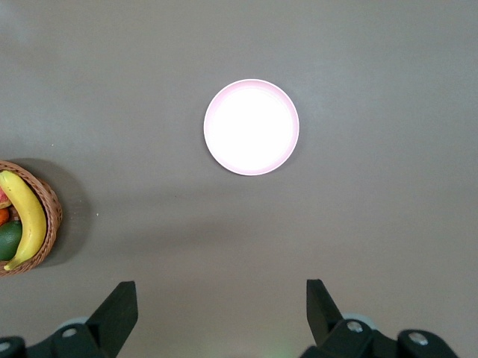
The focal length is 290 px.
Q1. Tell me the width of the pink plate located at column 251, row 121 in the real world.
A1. approx. 195 millimeters

